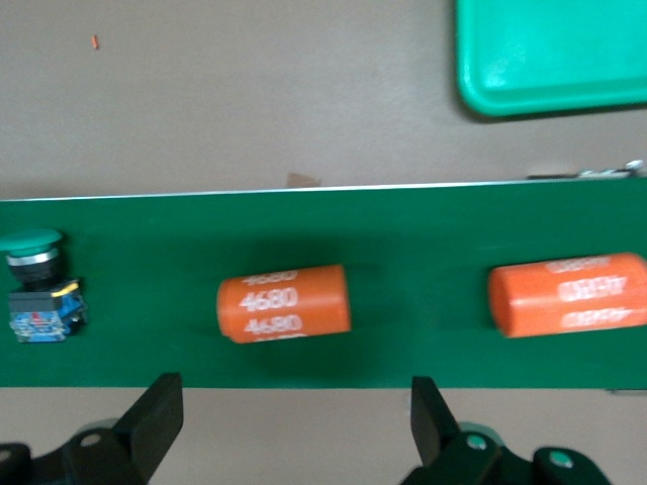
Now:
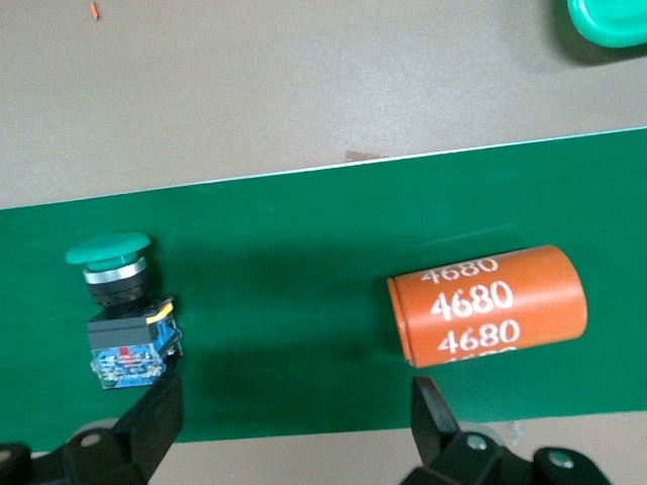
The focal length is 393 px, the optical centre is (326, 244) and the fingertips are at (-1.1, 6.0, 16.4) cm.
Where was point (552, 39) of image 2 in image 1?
[454, 100]
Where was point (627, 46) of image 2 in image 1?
[500, 115]
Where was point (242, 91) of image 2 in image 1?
[208, 117]
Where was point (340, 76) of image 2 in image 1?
[287, 112]
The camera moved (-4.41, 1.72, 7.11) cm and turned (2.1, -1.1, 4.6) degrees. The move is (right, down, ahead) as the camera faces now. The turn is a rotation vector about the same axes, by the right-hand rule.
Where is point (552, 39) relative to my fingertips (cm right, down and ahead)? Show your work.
In image 1: (454, 100)
Lens distortion: small
Corrected for the turn = (454, 100) rotated by (-2.1, 1.1, -4.6) degrees = (449, 105)
Shift in x = 449 - 552 = -103 px
Pixels from centre = 449 - 326 = 123 px
Depth = (focal length · move right - pixels from centre · move ahead) / shift = (393 · (-4.41) - 123 · 7.11) / (-103) = (-1733.13 - 874.53) / (-103) = -2607.66 / (-103) = 25.3 cm
Right of the camera ≈ 14.8 cm
Down from the camera ≈ -13.4 cm
Offset = (right, down, depth) - fingertips = (14.8, -13.4, 25.3) - (-1.1, 6.0, 16.4) = (15.9, -19.4, 8.9) cm
Would the fingertips close on that exact spot? no
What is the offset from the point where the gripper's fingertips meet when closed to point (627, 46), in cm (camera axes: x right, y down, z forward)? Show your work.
In image 1: (500, 115)
Lens distortion: small
Corrected for the turn = (500, 115) rotated by (-2.1, 1.1, -4.6) degrees = (497, 116)
Shift in x = 497 - 627 = -130 px
Pixels from centre = 497 - 326 = 171 px
Depth = (focal length · move right - pixels from centre · move ahead) / shift = (393 · (-4.41) - 171 · 7.11) / (-130) = (-1733.13 - 1215.81) / (-130) = -2948.94 / (-130) = 22.7 cm
Right of the camera ≈ 17.6 cm
Down from the camera ≈ -11.5 cm
Offset = (right, down, depth) - fingertips = (17.6, -11.5, 22.7) - (-1.1, 6.0, 16.4) = (18.7, -17.5, 6.3) cm
Would the fingertips close on that exact spot? no
